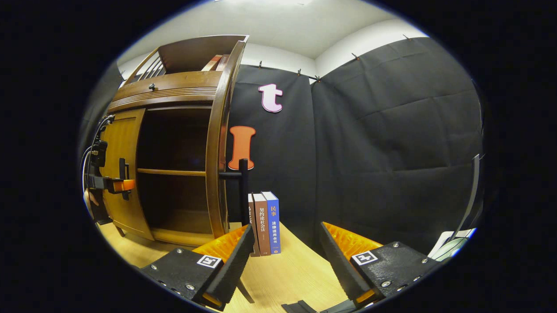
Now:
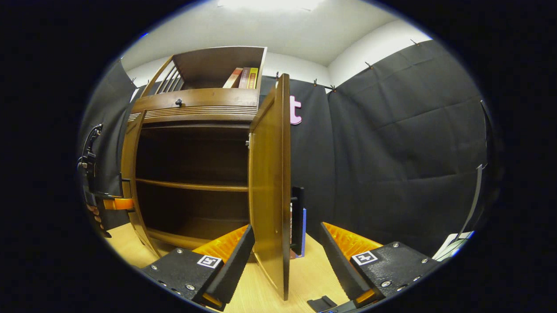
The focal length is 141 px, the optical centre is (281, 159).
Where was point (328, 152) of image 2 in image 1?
[309, 142]
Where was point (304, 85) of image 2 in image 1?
[287, 74]
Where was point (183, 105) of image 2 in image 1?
[155, 89]
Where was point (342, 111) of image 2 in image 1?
[325, 101]
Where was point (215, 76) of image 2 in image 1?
[196, 64]
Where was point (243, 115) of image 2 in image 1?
[211, 96]
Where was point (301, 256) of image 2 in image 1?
[277, 252]
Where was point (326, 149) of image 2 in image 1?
[307, 139]
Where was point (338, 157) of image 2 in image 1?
[319, 147]
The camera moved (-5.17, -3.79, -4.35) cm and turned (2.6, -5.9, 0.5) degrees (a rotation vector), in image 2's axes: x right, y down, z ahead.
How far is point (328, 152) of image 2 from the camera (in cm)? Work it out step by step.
In image 1: (309, 142)
Lens distortion: small
Without the rotation = (309, 142) rotated by (-2.6, 5.9, -0.5) degrees = (324, 148)
Disparity in x = 324 - 328 = -4 px, too small to triangulate
Depth: about 101.1 cm
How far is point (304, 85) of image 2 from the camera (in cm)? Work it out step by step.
In image 1: (287, 74)
Lens distortion: too large to triangulate
Depth: about 111.5 cm
